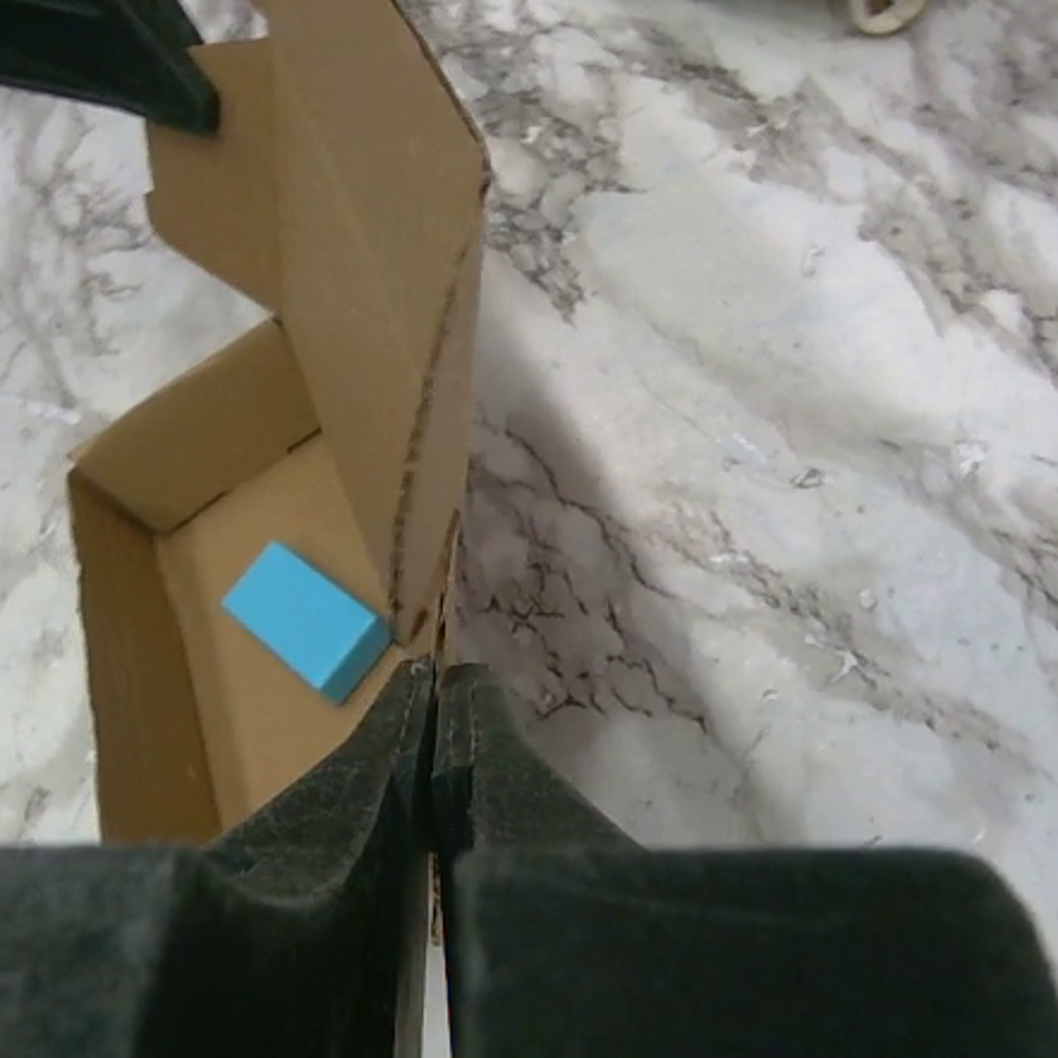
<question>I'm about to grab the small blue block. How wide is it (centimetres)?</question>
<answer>2.9</answer>
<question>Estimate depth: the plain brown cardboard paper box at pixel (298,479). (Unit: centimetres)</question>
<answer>34.0</answer>
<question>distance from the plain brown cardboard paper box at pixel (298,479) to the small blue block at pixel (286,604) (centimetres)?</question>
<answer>5.5</answer>
